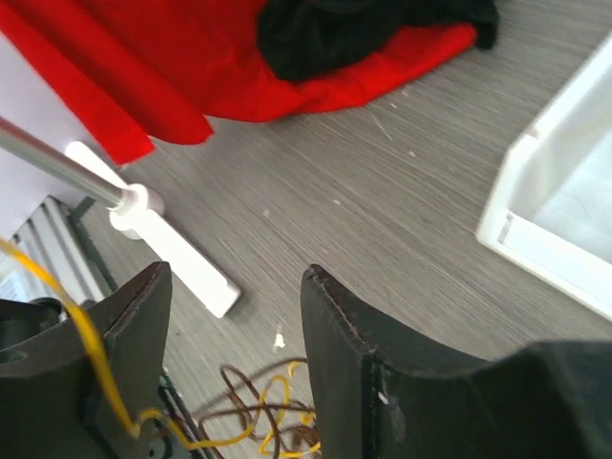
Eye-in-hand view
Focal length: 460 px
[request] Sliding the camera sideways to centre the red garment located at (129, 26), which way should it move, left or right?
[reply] left
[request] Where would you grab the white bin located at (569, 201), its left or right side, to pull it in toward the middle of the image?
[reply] left
